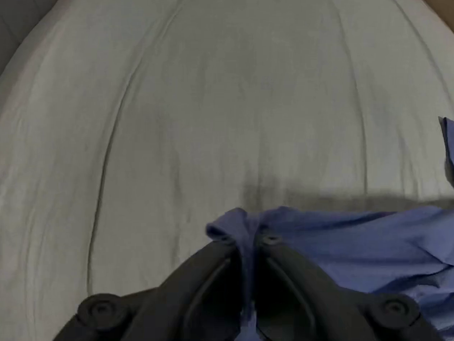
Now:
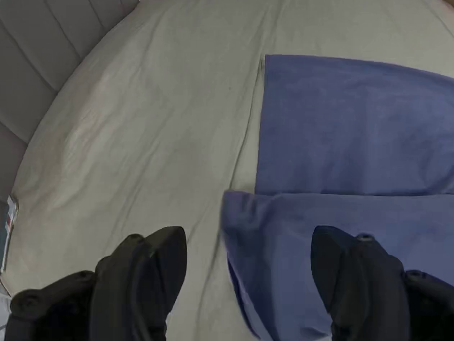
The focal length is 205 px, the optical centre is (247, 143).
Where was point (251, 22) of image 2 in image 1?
[136, 29]
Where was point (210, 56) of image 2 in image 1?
[79, 89]
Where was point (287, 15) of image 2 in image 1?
[184, 12]
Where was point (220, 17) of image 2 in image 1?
[110, 22]
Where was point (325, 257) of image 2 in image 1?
on the gripper
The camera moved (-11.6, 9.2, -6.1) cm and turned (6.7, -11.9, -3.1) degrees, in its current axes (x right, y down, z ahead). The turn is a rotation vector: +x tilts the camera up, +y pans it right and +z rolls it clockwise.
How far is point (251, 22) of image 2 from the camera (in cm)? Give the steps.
In image 1: (136, 29)
Lens distortion: too large to triangulate
Depth ≈ 37.8 cm
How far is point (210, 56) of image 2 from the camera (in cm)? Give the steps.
In image 1: (79, 89)
Lens distortion: too large to triangulate
Depth ≈ 33.0 cm
